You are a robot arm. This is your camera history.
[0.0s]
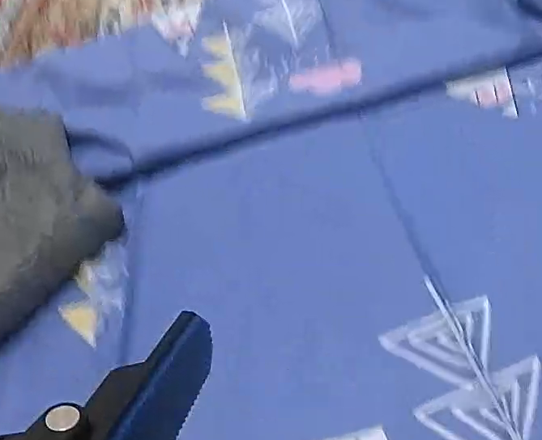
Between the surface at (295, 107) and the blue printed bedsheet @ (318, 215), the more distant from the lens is the surface at (295, 107).
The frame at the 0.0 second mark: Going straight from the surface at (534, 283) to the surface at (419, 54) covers 0.329 m.
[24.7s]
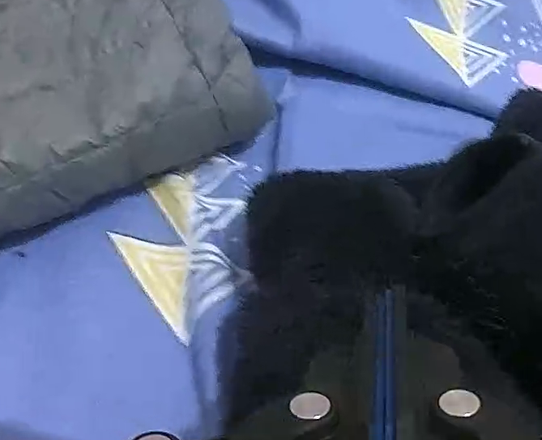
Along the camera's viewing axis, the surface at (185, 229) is 0.286 m out.
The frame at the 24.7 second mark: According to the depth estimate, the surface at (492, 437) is 0.067 m from the camera.
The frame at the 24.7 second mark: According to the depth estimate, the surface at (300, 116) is 0.350 m from the camera.
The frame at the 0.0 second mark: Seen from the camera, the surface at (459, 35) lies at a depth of 0.529 m.
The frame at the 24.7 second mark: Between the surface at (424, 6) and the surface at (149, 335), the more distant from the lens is the surface at (424, 6).
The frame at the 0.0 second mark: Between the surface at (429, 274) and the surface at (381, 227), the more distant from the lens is the surface at (381, 227).
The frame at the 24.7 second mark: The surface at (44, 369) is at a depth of 0.227 m.
